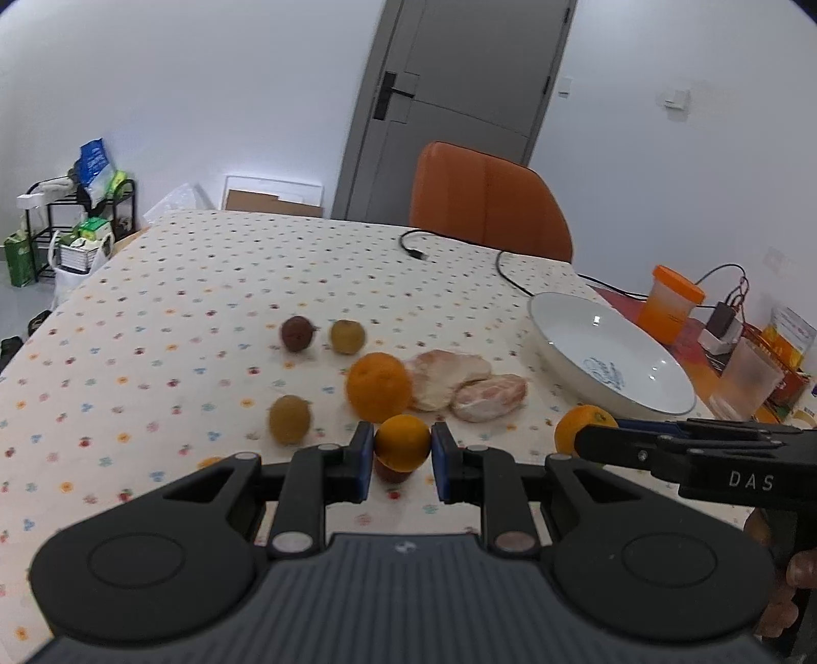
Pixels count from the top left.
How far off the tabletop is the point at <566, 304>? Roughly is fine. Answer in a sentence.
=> The point at <566, 304> is 0.03 meters above the tabletop.
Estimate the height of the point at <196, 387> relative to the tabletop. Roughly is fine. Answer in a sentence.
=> The point at <196, 387> is 0.00 meters above the tabletop.
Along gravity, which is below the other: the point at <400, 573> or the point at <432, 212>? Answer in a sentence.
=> Of the point at <400, 573> and the point at <432, 212>, the point at <432, 212> is lower.
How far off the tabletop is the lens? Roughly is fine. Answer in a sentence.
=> The camera is 0.17 meters above the tabletop.
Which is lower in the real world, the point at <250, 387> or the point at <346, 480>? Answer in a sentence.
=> Of the point at <250, 387> and the point at <346, 480>, the point at <250, 387> is lower.
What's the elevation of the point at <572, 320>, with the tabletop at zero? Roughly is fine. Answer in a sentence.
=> Measured up from the tabletop, the point at <572, 320> is at 0.02 meters.
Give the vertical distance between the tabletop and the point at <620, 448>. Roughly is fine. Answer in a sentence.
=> Relative to the tabletop, the height of the point at <620, 448> is 0.08 meters.
